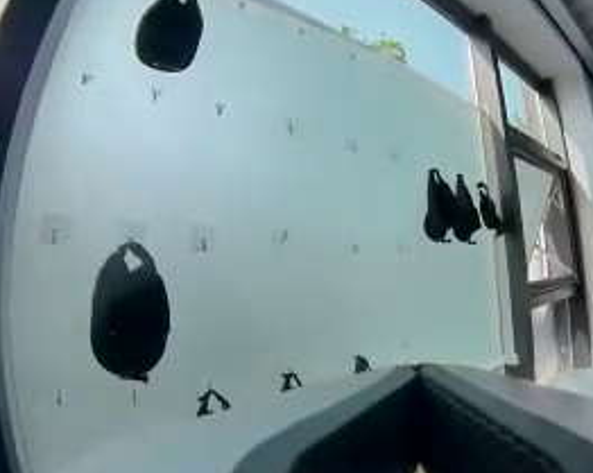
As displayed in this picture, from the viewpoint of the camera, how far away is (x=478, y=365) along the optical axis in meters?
1.198

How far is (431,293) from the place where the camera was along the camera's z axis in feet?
3.616

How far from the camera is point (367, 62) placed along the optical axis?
1.076m

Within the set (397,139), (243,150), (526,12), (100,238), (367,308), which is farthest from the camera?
(526,12)

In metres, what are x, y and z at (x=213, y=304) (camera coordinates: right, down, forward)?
(-0.183, 0.148, 0.778)

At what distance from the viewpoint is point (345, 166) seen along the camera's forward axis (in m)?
0.984

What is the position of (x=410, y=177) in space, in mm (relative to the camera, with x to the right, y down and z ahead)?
(387, -203, 1116)

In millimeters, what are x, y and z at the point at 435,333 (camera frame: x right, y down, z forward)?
(462, 348, 1095)

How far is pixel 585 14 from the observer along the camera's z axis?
1.465 meters

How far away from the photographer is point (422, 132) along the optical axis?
1174mm

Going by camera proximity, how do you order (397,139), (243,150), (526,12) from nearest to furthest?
(243,150), (397,139), (526,12)

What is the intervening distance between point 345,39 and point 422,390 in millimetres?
1181

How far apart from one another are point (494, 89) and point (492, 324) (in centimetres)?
113.0

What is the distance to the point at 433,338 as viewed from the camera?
3.559 ft

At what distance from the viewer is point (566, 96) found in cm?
175.2

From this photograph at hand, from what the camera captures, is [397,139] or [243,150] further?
[397,139]

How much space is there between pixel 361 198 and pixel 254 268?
1.254ft

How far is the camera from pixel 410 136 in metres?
1.139

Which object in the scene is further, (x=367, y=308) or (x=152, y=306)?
(x=367, y=308)

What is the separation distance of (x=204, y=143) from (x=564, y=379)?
1161 mm

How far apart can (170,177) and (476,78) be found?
1.506m

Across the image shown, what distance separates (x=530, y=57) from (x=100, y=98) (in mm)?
2333

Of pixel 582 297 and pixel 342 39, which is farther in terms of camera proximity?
pixel 582 297
